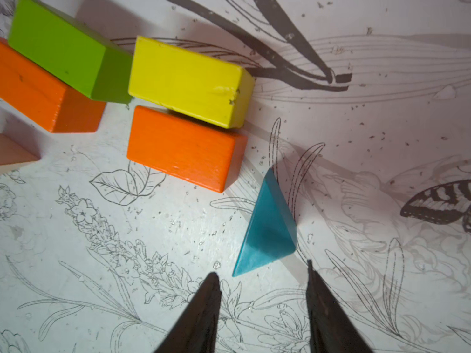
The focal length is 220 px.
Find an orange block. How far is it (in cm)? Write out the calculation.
Location: (48, 101)
Endpoints: (23, 113), (48, 72)
Size in pixels = sqrt((48 - 23)^2 + (113 - 72)^2) = 48 px
True size: about 3.0 cm
Distance = focal length * true size / size in pixels = 220 * 3.0 / 48 = 13.8 cm
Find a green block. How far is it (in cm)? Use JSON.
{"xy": [69, 49], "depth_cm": 12.0}
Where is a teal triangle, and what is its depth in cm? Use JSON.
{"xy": [270, 239], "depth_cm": 11.5}
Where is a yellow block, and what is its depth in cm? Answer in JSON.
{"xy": [202, 86], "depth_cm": 11.3}
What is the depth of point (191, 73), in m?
0.113
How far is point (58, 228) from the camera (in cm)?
17.6
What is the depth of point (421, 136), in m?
0.124
